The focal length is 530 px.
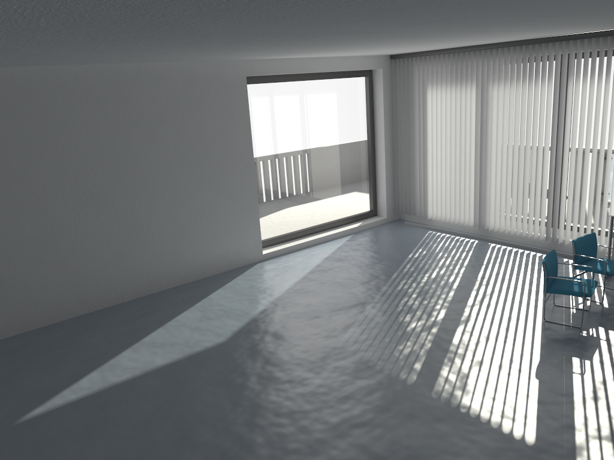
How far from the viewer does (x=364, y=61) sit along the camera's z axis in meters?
9.55

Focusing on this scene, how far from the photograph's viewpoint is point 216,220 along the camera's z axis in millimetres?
8193

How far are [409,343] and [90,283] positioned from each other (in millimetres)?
4276

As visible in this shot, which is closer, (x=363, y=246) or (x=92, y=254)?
(x=92, y=254)

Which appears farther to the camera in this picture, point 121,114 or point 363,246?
point 363,246

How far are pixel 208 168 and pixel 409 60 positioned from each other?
4.28 metres

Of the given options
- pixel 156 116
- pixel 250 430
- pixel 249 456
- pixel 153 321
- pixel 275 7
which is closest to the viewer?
pixel 275 7

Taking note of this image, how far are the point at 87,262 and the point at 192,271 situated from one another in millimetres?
1555

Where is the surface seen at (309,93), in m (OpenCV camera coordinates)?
(0.05, -2.39, 9.32)

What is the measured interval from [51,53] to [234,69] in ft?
11.5

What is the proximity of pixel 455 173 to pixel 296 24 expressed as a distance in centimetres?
615

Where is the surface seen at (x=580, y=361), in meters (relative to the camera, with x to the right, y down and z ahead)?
(2.67, 1.28, 5.18)

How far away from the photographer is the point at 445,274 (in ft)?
25.2

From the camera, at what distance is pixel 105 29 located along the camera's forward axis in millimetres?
3340

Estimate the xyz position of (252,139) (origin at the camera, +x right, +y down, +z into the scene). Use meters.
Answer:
(-0.89, -1.49, 8.74)

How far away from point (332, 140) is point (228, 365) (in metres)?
5.40

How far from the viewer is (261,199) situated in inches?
356

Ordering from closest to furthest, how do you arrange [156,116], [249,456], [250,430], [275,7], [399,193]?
[275,7] < [249,456] < [250,430] < [156,116] < [399,193]

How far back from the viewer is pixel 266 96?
8773mm

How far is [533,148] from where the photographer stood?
26.9 ft

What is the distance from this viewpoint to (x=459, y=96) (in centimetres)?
907

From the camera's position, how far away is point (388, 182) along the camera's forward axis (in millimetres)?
10483

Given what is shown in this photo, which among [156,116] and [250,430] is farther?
[156,116]
